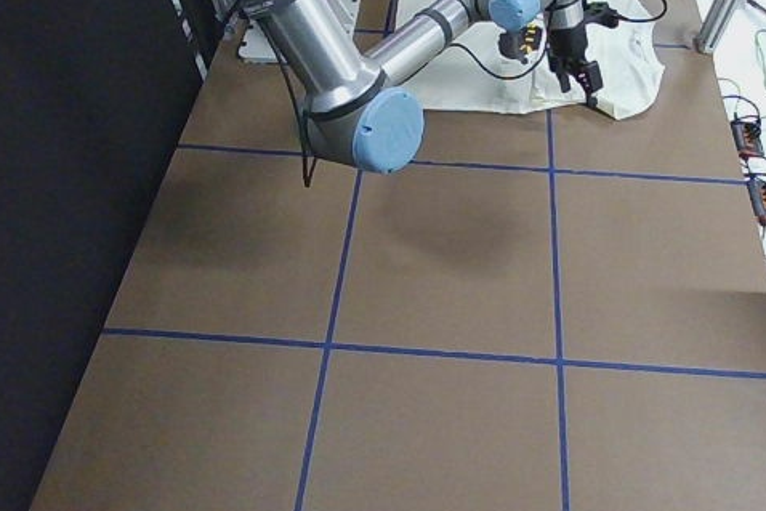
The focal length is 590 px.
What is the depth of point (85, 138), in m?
1.018
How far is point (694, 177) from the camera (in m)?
1.226
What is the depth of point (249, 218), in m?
1.166
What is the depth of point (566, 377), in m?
0.992
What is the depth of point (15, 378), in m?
0.896
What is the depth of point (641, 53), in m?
1.436
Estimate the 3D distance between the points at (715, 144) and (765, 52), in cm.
49.6
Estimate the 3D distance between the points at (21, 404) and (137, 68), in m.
0.624
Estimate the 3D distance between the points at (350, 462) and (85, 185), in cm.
65.2
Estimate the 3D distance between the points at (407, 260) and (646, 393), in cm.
47.0
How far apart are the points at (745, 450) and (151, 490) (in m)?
0.914
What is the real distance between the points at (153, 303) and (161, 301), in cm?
1.4
